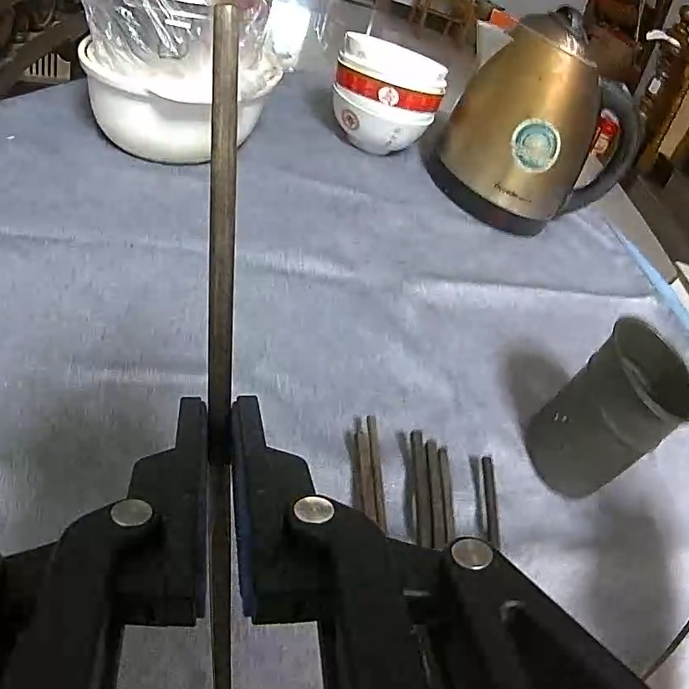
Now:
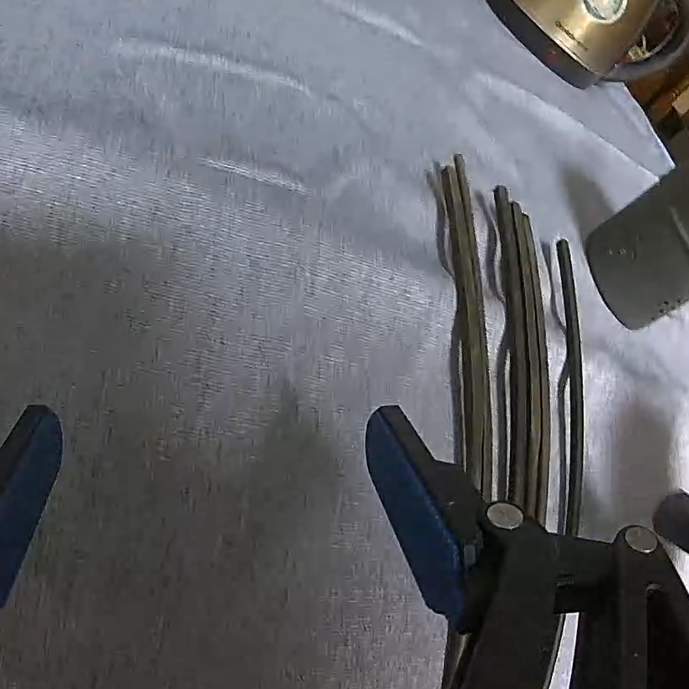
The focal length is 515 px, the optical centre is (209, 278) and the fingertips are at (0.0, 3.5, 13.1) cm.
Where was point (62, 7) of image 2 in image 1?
[19, 334]
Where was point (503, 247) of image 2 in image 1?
[416, 490]
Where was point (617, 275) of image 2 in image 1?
[551, 460]
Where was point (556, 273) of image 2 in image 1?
[481, 487]
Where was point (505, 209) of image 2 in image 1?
[419, 453]
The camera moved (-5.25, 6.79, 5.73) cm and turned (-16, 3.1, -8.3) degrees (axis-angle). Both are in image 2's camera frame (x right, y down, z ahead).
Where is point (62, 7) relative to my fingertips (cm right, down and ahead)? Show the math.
Match in image 1: (19, 334)
Lens distortion: too large to triangulate
Depth: about 21.0 cm
Right of the camera: about -6.9 cm
Down from the camera: about -12.7 cm
From the fingertips = (right, down, depth) - fingertips = (-6.9, -12.7, 21.0) - (0.0, 3.5, 13.1) = (-6.9, -16.2, 7.9) cm
Between the fingers? no
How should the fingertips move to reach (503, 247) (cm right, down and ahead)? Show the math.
Match in image 1: (416, 490)
Lens distortion: too large to triangulate
Depth: about 21.2 cm
Right of the camera: about 13.8 cm
Down from the camera: about -1.5 cm
From the fingertips = (right, down, depth) - fingertips = (13.8, -1.5, 21.2) - (0.0, 3.5, 13.1) = (13.8, -5.0, 8.1) cm
Between the fingers? no
